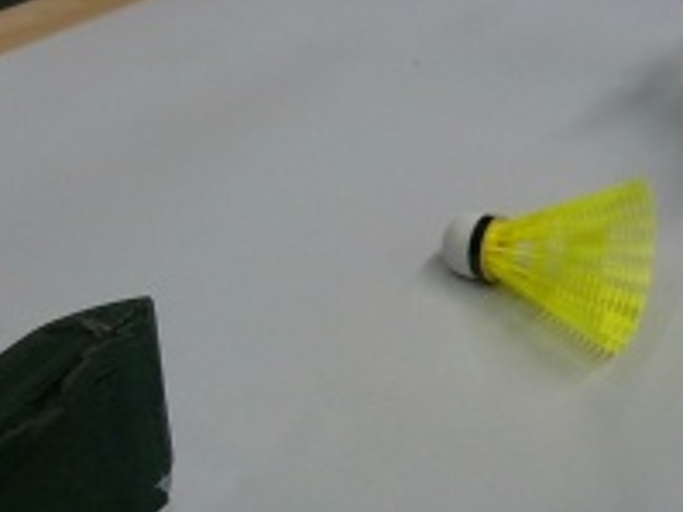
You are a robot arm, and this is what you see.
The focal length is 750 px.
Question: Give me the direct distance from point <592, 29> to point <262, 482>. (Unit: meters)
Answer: 0.406 m

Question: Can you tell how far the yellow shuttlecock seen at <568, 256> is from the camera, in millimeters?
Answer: 272 mm

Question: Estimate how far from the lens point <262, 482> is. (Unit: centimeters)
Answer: 23.2 cm

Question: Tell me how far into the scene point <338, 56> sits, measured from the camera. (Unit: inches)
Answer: 18.4 in

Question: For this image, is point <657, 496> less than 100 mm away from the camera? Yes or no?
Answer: no

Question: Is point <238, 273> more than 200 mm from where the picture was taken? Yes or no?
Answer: yes

